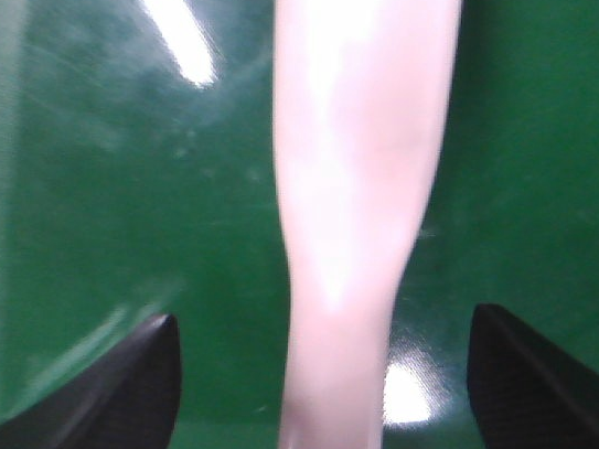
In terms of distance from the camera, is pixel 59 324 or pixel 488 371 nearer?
pixel 488 371

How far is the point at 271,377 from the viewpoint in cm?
20.1

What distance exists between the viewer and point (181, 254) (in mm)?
189

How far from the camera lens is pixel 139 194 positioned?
18.4 centimetres

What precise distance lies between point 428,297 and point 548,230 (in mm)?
46

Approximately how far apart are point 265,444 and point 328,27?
0.518 feet

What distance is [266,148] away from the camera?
17.6 centimetres

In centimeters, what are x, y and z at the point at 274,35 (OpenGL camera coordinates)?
(-0.8, 5.8, -16.6)

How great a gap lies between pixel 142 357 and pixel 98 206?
0.10 metres

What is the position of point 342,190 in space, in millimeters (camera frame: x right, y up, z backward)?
(10, 8, -119)

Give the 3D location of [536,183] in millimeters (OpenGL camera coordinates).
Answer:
(77, 13, -175)

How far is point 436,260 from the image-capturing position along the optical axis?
184 millimetres

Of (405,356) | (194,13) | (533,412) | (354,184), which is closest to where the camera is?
(533,412)

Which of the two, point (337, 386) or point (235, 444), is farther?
point (235, 444)

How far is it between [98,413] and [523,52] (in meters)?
0.15

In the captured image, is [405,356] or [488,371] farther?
[405,356]

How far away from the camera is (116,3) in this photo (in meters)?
0.17

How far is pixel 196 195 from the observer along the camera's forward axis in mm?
183

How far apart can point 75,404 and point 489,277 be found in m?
0.14

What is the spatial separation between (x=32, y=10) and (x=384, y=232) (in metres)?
0.13

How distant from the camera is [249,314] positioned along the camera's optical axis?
0.637 feet

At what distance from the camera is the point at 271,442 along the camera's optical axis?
209 millimetres

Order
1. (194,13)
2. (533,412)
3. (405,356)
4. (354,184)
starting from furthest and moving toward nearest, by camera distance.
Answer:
(405,356)
(194,13)
(354,184)
(533,412)
